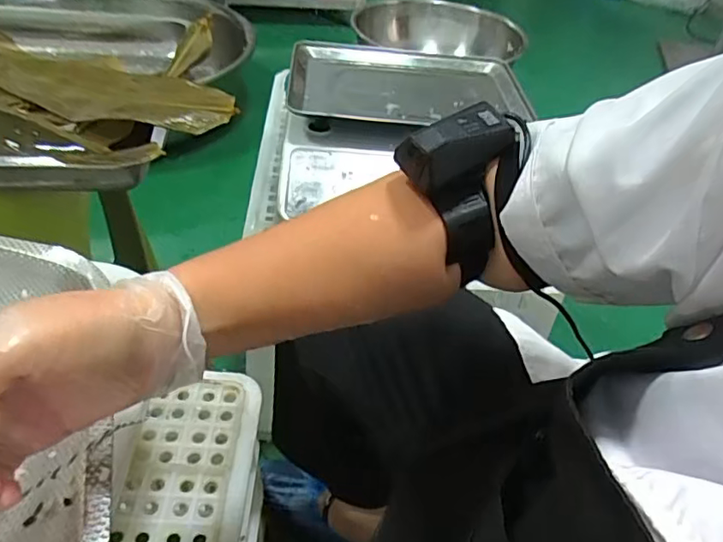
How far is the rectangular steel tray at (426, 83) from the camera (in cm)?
80.7
